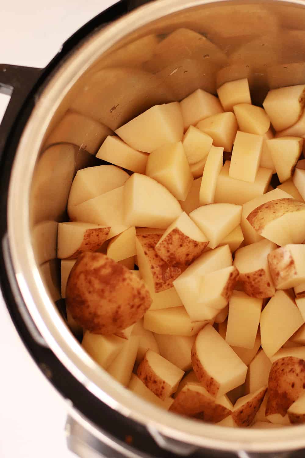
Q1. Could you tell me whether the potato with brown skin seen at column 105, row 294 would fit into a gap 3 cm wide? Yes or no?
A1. no

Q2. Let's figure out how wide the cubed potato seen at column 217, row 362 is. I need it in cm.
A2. approximately 2.8 cm

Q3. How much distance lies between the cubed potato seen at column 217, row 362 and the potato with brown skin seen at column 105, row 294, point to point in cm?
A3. approximately 8.6 cm

